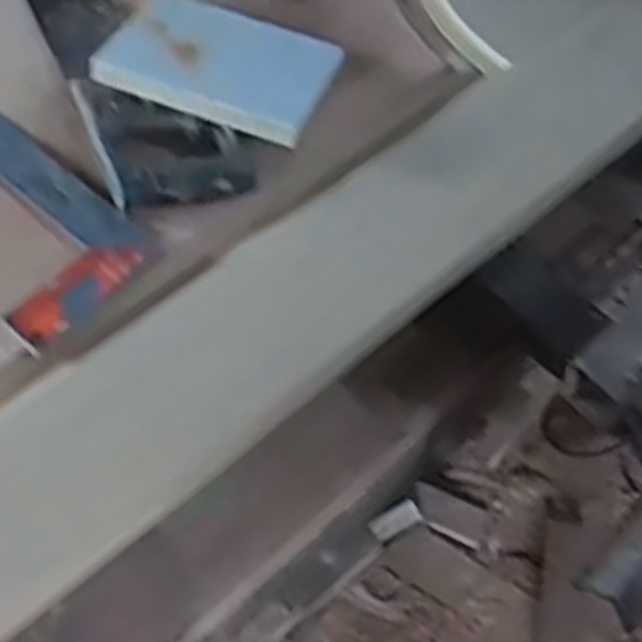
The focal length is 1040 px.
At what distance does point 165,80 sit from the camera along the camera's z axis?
0.82m

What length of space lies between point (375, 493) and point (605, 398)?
0.605 feet

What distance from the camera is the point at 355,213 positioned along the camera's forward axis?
81.1 centimetres

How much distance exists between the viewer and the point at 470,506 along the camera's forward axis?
1.64 m

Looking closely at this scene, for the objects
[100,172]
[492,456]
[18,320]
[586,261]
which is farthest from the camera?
[492,456]

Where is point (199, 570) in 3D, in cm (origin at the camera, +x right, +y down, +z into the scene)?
(-8.9, 18.2, 76.8)

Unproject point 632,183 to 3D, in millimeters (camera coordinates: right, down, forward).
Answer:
(283, -126, 964)

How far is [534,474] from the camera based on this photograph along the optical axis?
168.3cm

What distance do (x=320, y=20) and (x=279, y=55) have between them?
4.55 inches

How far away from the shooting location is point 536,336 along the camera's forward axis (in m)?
0.84

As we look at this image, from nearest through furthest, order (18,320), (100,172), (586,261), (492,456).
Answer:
(18,320) < (100,172) < (586,261) < (492,456)

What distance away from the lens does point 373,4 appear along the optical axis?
3.127 ft

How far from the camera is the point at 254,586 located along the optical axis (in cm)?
76.8

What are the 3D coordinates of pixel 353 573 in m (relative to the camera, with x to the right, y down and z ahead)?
(0.047, 0.370, 1.558)

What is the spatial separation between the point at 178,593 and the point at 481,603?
91.3cm

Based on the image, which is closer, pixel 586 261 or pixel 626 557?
pixel 626 557

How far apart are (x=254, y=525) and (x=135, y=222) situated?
244 mm

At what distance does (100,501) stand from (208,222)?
22.4cm

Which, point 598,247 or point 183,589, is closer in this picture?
point 183,589

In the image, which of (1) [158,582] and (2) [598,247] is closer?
(1) [158,582]

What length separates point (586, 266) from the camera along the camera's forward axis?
0.90 metres

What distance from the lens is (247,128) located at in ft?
2.64

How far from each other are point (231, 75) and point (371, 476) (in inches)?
13.30
